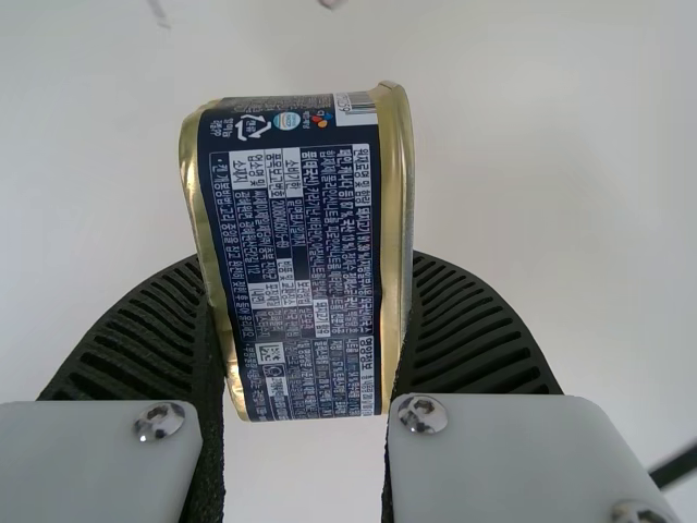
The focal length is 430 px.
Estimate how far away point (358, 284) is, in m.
0.096
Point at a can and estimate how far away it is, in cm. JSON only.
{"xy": [298, 182], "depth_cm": 8.7}
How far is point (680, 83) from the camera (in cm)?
23.5
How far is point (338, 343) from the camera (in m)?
0.102
